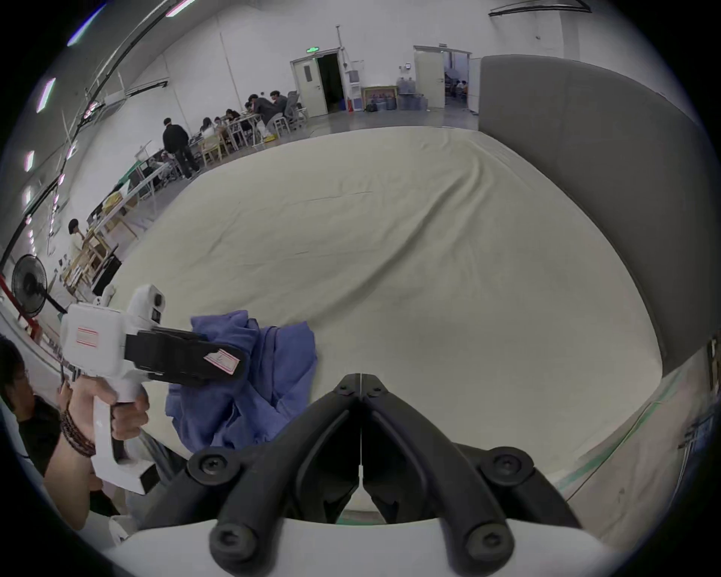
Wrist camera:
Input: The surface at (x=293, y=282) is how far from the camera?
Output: 36.3 centimeters
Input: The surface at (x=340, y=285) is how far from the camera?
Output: 34.3 centimeters
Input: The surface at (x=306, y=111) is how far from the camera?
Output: 492.0 centimeters
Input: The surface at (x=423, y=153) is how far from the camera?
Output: 67.0 centimeters
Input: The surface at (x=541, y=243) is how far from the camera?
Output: 34.3 centimeters
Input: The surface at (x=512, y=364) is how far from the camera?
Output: 22.7 centimeters
